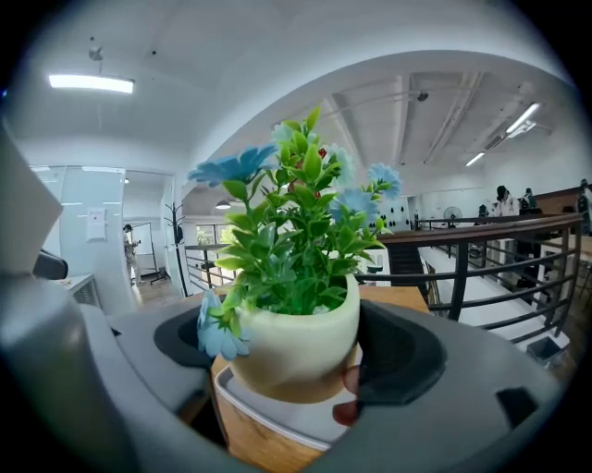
- The surface at <363, 291> and the surface at <382, 159>: which of them is farther from the lens?
- the surface at <382, 159>
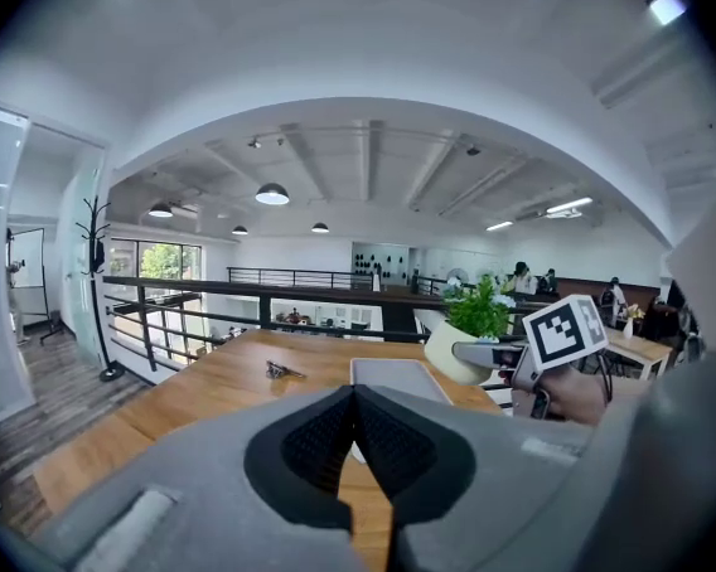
- The surface at <179, 270> and the pot at <445, 347>: which of them is farther from the lens?
- the surface at <179, 270>
